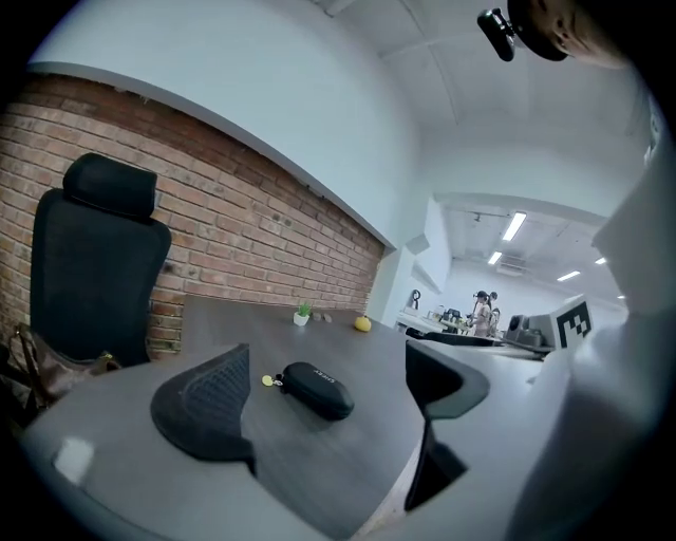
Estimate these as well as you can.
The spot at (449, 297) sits 468.2 centimeters from the camera.
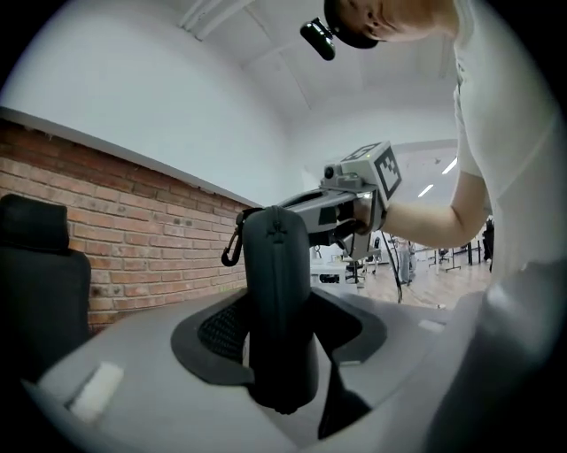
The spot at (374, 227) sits 14.5 centimeters from the camera.
